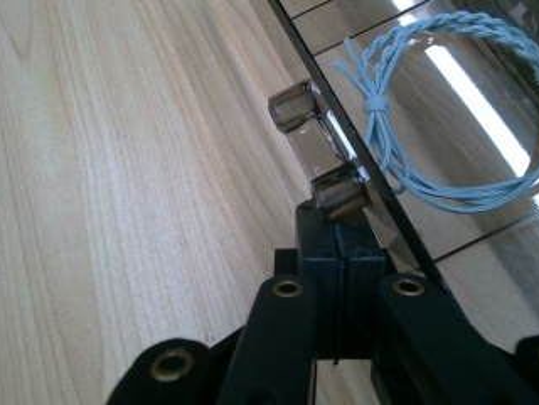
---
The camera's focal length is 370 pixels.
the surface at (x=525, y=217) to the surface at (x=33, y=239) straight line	16.9 cm
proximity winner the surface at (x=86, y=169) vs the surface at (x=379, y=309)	The surface at (x=379, y=309)
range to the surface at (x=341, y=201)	8.1 cm
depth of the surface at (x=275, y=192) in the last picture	12.9 cm
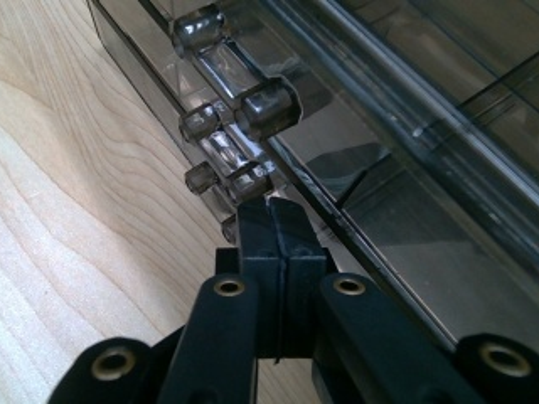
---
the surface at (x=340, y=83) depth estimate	6.6 cm
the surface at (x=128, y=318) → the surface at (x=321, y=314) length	9.7 cm
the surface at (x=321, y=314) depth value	6.9 cm
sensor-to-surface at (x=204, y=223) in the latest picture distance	15.7 cm
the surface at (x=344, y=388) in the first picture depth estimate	10.6 cm
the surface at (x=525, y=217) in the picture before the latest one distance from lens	11.9 cm
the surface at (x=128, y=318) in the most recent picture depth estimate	13.8 cm
